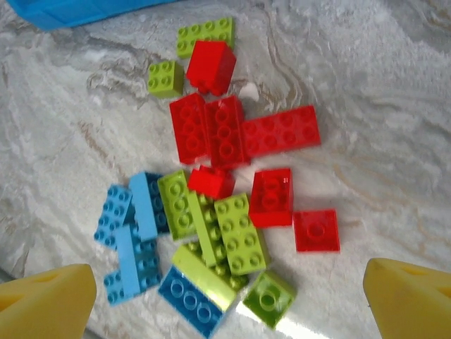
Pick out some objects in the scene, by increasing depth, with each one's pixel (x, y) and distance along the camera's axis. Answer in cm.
1. red toy brick: [314, 230]; 21.0 cm
2. green toy brick: [270, 296]; 21.9 cm
3. green toy brick: [217, 282]; 22.3 cm
4. red toy brick: [271, 200]; 22.4 cm
5. green toy brick: [245, 246]; 22.7 cm
6. red toy brick: [282, 131]; 23.2 cm
7. red toy brick: [215, 183]; 23.5 cm
8. green toy brick: [204, 217]; 23.7 cm
9. blue toy brick: [189, 301]; 24.2 cm
10. red toy brick: [211, 67]; 25.2 cm
11. red toy brick: [223, 119]; 25.5 cm
12. blue toy brick: [150, 217]; 25.6 cm
13. blue toy brick: [139, 260]; 25.9 cm
14. red toy brick: [187, 113]; 26.8 cm
15. blue toy brick: [113, 284]; 27.6 cm
16. green toy brick: [174, 191]; 27.6 cm
17. green toy brick: [223, 29]; 27.9 cm
18. blue toy brick: [118, 210]; 28.3 cm
19. green toy brick: [165, 80]; 28.3 cm

